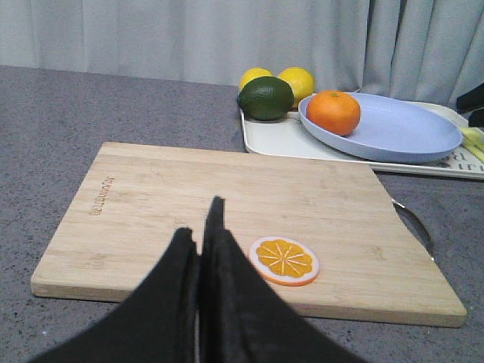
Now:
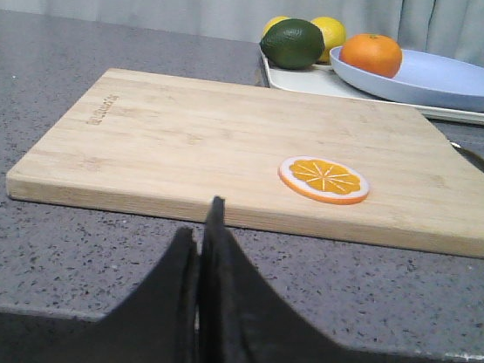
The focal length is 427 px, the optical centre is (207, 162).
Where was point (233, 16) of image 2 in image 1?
[213, 63]
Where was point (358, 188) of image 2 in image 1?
[310, 270]
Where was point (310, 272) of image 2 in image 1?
hidden
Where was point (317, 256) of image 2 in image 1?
hidden
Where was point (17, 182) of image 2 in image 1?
[40, 285]
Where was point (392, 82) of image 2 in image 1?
[350, 142]
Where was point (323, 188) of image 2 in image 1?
[282, 272]
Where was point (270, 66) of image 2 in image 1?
[247, 120]
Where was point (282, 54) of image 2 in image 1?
[257, 109]
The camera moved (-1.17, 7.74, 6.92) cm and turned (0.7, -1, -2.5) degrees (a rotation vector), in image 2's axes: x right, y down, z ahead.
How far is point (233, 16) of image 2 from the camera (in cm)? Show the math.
Match in image 1: (213, 63)
Lens distortion: small
Without the rotation = (213, 63) rotated by (-0.7, 1, 2.5) degrees = (225, 69)
Shift in y = 69 − 16 = 53 px
Pixels from centre = 69 − 162 = -93 px
Depth = (focal length × move down − pixels from centre × move ahead) / shift = (427 × 7.74 − (-93) × 6.92) / 53 = (3304.98 − (-643.56)) / 53 = 3948.54 / 53 = 74.5 cm
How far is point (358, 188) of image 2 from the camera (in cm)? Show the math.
Match in image 1: (310, 270)
Lens distortion: small
Without the rotation = (310, 270) rotated by (-0.7, 1, 2.5) degrees = (313, 281)
Shift in y = 281 − 188 = 93 px
Pixels from centre = 281 − 162 = 119 px
Depth = (focal length × move down − pixels from centre × move ahead) / shift = (427 × 7.74 − 119 × 6.92) / 93 = (3304.98 − 823.48) / 93 = 2481.5 / 93 = 26.7 cm
